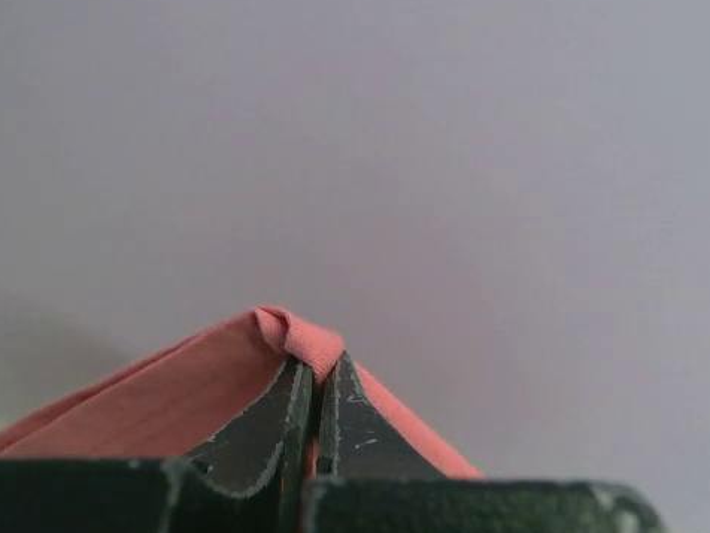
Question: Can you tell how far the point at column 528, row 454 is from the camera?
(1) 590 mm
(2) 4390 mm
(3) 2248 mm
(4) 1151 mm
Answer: 1

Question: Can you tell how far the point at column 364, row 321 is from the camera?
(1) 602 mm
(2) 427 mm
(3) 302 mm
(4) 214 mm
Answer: 2

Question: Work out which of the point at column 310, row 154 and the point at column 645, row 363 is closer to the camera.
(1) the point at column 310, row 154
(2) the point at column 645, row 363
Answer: 1

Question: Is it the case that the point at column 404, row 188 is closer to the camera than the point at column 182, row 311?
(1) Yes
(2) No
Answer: 1

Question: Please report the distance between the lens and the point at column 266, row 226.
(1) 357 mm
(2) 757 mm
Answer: 1

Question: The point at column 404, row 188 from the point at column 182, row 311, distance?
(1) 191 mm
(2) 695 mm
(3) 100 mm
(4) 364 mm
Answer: 1

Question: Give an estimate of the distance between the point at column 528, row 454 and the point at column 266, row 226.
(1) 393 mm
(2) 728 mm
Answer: 1

